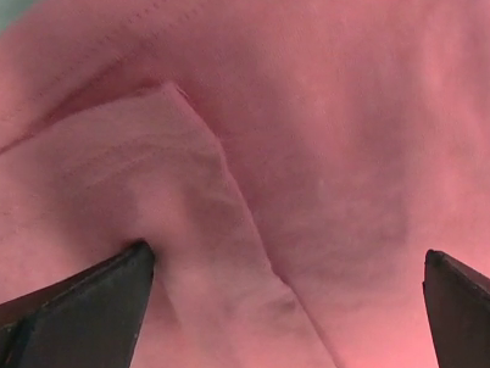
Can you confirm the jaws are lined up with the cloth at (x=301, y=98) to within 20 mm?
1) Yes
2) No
2)
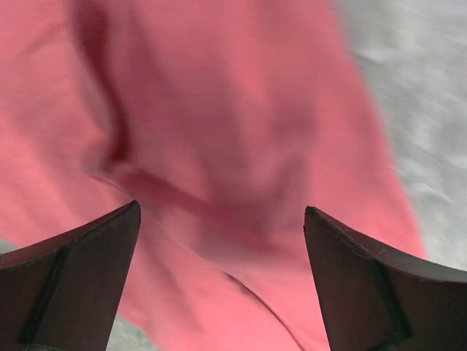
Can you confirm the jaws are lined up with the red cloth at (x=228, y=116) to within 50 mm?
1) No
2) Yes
2)
